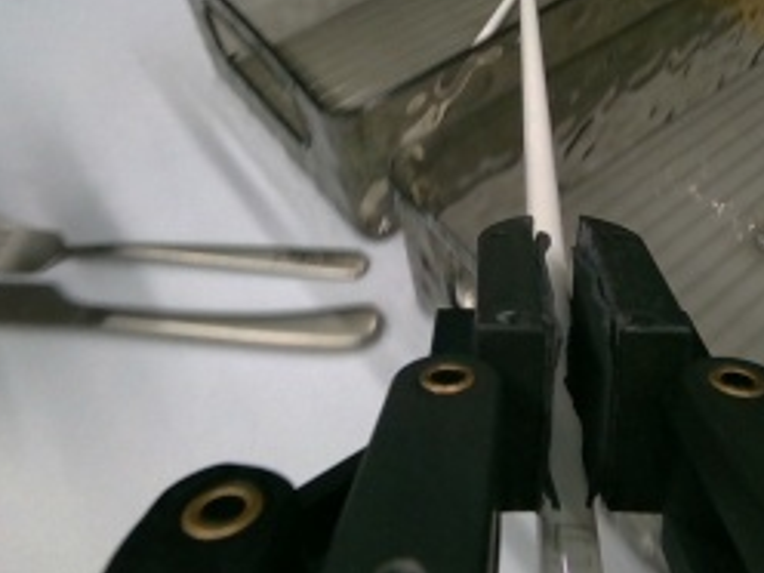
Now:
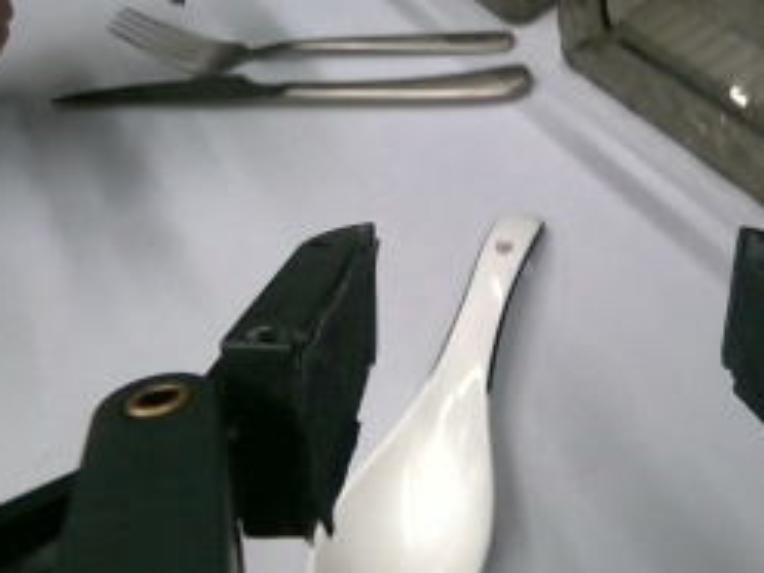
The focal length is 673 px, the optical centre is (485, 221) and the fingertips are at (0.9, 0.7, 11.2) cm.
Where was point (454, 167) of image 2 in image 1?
[290, 442]
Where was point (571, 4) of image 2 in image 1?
[419, 267]
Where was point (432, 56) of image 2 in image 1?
[277, 279]
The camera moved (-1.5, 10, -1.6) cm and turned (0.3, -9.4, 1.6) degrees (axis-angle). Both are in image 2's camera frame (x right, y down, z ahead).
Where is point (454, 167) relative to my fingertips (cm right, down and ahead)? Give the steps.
In image 1: (290, 442)
Lens distortion: small
With the camera's turn undone = (290, 442) rotated by (-0.3, 9.4, -1.6) degrees = (411, 442)
Disparity in y = 442 - 167 = 275 px
Pixels from centre = 442 - 221 = 221 px
Depth = (focal length * move down - pixels from centre * move ahead) / disparity = (673 * 10 - 221 * (-1.6)) / 275 = (6730 - (-353.6)) / 275 = 7083.6 / 275 = 25.8 cm
Right of the camera = (x - centre x) * depth / focal length = (454 - 485) * 25.8 / 673 = -1.2 cm
Down from the camera = (y - centre y) * depth / focal length = (167 - 221) * 25.8 / 673 = -2.1 cm
From the fingertips = (right, down, depth) - fingertips = (-1.2, -2.1, 25.8) - (0.9, 0.7, 11.2) = (-2.1, -2.8, 14.6) cm
Would the fingertips close on that exact spot? no
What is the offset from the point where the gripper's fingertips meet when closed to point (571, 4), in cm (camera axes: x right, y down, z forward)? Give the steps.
In image 1: (419, 267)
Lens distortion: small
With the camera's turn undone = (419, 267) rotated by (-0.3, 9.4, -1.6) degrees = (531, 271)
Disparity in y = 271 - 4 = 267 px
Pixels from centre = 271 - 221 = 50 px
Depth = (focal length * move down - pixels from centre * move ahead) / disparity = (673 * 10 - 50 * (-1.6)) / 267 = (6730 - (-80)) / 267 = 6810 / 267 = 25.5 cm
Right of the camera = (x - centre x) * depth / focal length = (571 - 485) * 25.5 / 673 = 3.3 cm
Down from the camera = (y - centre y) * depth / focal length = (4 - 221) * 25.5 / 673 = -8.2 cm
From the fingertips = (right, down, depth) - fingertips = (3.3, -8.2, 25.5) - (0.9, 0.7, 11.2) = (2.4, -8.9, 14.3) cm
Would the fingertips close on that exact spot? no
